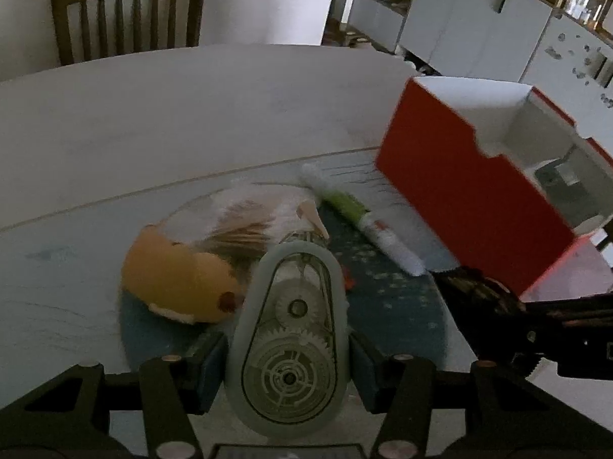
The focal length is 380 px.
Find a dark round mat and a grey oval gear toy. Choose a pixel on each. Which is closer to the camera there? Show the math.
Dark round mat: at (397, 322), depth ~ 27.6 cm
Grey oval gear toy: at (289, 342), depth ~ 13.9 cm
Depths: 13.9 < 27.6
Answer: grey oval gear toy
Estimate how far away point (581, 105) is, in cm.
135.9
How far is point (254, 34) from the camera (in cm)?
116.6
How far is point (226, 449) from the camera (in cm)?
6.0
